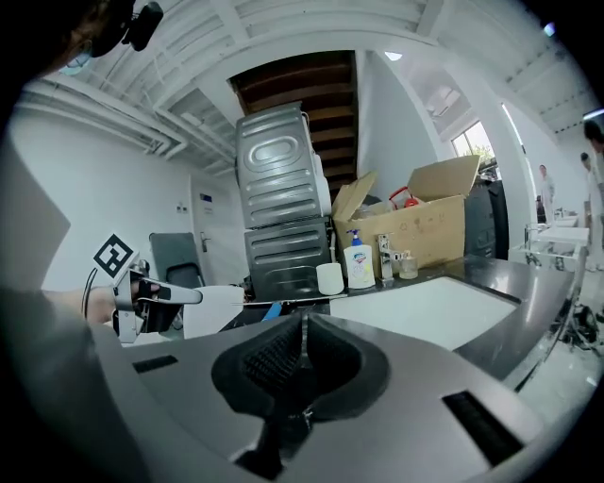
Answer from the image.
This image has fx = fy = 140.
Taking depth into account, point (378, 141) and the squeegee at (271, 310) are 6.4 ft apart.
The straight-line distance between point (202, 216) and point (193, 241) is 2.2 ft.
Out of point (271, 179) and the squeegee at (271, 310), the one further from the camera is point (271, 179).
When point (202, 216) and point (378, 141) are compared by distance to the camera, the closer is point (378, 141).
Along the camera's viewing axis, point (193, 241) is 5.7 ft out.
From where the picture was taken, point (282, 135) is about 2.6 ft away.
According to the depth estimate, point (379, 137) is 4.3 ft from the camera.
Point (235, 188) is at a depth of 10.8 ft.
